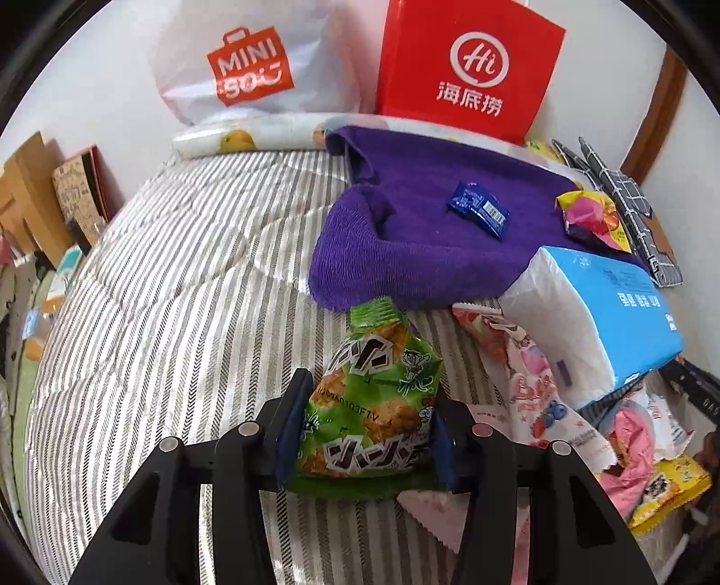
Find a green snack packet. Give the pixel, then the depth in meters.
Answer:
(373, 405), 0.088 meters

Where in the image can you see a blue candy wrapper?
(479, 212)

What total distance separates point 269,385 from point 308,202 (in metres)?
0.155

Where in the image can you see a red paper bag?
(468, 67)

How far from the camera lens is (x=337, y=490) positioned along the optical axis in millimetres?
87

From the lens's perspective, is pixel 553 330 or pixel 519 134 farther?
pixel 519 134

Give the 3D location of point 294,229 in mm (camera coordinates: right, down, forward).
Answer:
(-51, -56, 192)

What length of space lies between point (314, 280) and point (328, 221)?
0.110 ft

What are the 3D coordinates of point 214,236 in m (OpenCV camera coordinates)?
(-0.112, -0.051, 0.179)

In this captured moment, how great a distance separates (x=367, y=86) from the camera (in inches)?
13.32

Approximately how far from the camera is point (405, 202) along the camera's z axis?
0.217m

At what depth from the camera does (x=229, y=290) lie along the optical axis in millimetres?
152

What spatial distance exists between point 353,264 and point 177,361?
4.21 inches

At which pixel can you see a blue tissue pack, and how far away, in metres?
(598, 315), 0.097 metres

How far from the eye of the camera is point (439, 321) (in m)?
0.157

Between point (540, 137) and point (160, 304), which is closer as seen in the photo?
point (160, 304)

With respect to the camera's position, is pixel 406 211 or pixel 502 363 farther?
pixel 406 211

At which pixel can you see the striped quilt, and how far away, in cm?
(179, 279), 15.1 cm

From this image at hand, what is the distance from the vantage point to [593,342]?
9.5 centimetres

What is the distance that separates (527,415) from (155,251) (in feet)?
0.845

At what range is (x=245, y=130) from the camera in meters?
0.239

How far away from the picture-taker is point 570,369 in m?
0.107

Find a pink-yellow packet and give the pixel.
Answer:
[593, 216]
